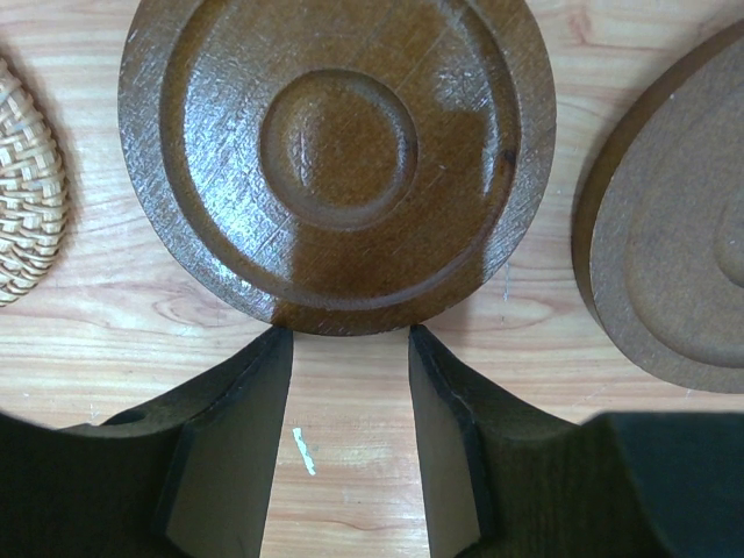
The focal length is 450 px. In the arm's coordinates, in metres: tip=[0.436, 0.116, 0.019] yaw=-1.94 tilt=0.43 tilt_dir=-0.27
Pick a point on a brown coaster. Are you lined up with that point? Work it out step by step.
Brown coaster: at (340, 159)
Spot straight below the gripper: (349, 332)
Offset right in the picture ~ -0.001 m
Offset up in the picture ~ 0.059 m
Picture right, in the arm's axes = (cos(yaw), sin(yaw)) = (cos(-1.94), sin(-1.94)) = (-0.361, -0.933)
Picture up, in the arm's axes = (-sin(yaw), cos(yaw)) = (0.933, -0.361)
Move = offset right * picture right + offset up * picture up = -0.001 * (-0.361, -0.933) + 0.059 * (0.933, -0.361) = (0.055, -0.020) m
New position = tip + move = (0.436, 0.116) + (0.055, -0.020) = (0.491, 0.096) m
Length of the move = sqrt(0.055**2 + (-0.020)**2) = 0.059 m
Lined up (within 0.02 m)? 0.059 >= 0.02, so no
